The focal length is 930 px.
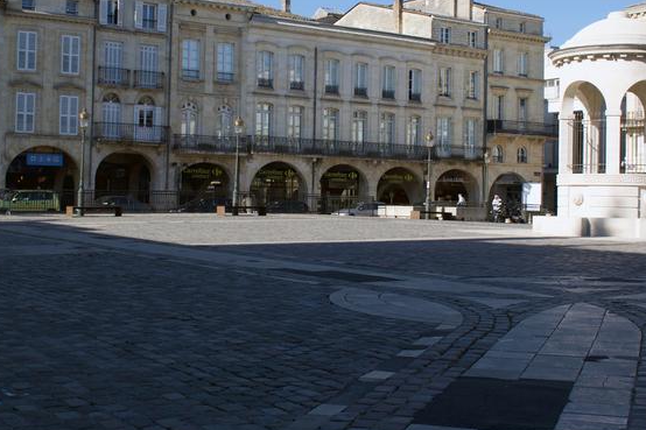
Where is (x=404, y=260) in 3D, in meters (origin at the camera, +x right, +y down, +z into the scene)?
(1.55, 0.86, 17.84)

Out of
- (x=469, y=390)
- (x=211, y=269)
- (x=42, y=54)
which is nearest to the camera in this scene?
(x=469, y=390)

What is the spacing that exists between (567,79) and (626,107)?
209 inches

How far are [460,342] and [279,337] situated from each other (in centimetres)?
166

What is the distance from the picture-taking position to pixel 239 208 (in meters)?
47.6

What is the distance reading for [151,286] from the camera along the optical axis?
1236cm

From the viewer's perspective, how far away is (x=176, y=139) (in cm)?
5159

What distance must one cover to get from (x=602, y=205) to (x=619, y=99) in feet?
11.1

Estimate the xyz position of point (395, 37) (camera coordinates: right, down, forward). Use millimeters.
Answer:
(4679, -11400, 59163)

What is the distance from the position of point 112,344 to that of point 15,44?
140 ft

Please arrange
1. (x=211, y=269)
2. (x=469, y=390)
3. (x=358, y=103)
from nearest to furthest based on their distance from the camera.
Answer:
(x=469, y=390) < (x=211, y=269) < (x=358, y=103)

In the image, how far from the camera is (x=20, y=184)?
4856 centimetres

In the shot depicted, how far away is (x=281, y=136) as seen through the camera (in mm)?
55325

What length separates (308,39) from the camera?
184 ft

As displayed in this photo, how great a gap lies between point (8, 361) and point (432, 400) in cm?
328

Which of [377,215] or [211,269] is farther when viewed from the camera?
[377,215]

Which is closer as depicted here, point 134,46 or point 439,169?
point 134,46

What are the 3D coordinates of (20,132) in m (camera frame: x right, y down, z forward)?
(-15.57, -4.26, 47.13)

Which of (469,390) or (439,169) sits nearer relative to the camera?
(469,390)

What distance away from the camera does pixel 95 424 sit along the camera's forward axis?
5507mm

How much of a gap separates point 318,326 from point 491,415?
361cm

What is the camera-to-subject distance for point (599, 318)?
33.5 feet

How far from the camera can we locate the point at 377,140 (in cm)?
5884
